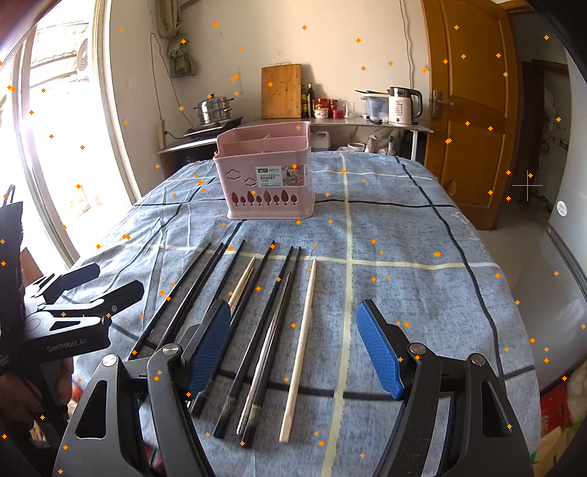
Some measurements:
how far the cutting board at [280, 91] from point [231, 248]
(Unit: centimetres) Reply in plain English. Approximately 157.6 cm.
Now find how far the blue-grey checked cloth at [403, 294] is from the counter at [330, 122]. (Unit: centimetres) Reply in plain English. Estimated: 128.3 cm.
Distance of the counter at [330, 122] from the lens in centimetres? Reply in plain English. The counter at [330, 122] sits about 121.4 cm away.
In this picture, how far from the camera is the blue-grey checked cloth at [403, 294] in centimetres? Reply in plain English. Roughly 21.8 cm.
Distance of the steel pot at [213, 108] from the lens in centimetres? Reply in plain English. That's 129.5 cm.
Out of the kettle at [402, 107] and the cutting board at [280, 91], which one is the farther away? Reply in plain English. I'd go with the cutting board.
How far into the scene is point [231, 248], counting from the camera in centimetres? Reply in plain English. 30.9 cm.
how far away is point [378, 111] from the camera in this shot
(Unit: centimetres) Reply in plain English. The depth is 121.9 cm.
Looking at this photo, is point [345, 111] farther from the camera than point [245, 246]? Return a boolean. True
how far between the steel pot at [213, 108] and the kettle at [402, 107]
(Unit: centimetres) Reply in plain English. Best guess: 122.2 cm.
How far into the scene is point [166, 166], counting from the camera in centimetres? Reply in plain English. 149.6 cm.
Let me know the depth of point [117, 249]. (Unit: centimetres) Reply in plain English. Approximately 34.1 cm.
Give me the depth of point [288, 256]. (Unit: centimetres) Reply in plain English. I'd say 28.3 cm.
